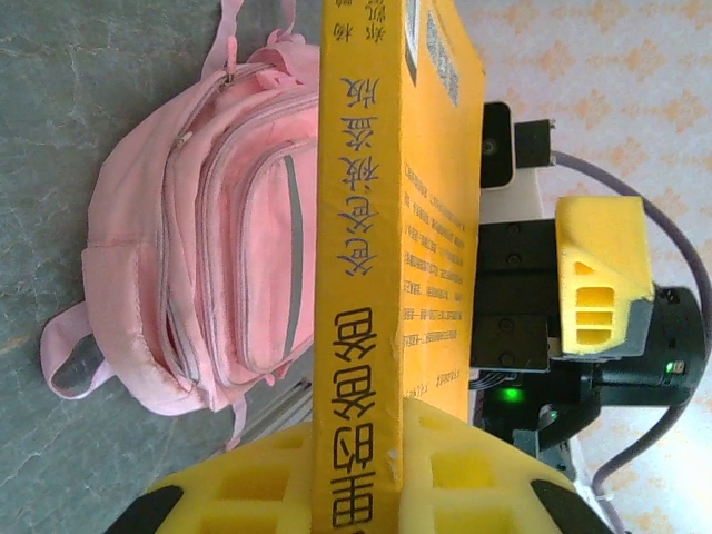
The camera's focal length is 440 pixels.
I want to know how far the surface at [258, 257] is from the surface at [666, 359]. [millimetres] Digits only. 278
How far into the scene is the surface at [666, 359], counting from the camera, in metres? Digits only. 0.227
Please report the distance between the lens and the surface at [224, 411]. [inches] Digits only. 20.8
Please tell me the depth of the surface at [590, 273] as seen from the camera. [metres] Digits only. 0.129
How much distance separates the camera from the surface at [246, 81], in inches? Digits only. 15.6
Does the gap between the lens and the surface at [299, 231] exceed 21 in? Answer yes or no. No.
